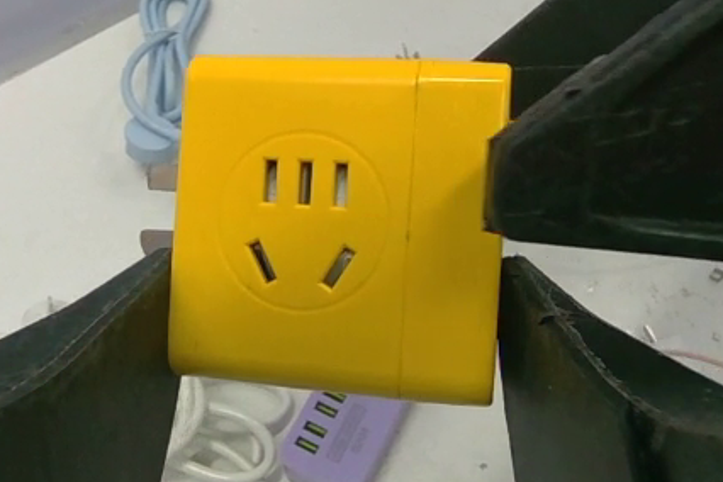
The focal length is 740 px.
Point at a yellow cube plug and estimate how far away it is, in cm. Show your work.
Position in the image: (333, 248)
Opposite edges: (328, 387), (347, 59)
Apparent size = √((347 − 328)² + (387 − 59)²) = 329 px
Physical size ≈ 5.7 cm
Depth = focal length × physical size / apparent size = 740 × 5.7 / 329 = 12.8 cm
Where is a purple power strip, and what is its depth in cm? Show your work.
Position in the image: (338, 438)
Opposite edges: (295, 418), (383, 459)
Apparent size = √((383 − 295)² + (459 − 418)²) = 97 px
Physical size ≈ 5.3 cm
Depth = focal length × physical size / apparent size = 740 × 5.3 / 97 = 40.4 cm
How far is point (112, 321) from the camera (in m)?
0.103
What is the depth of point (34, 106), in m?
0.592
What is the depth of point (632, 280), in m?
0.487
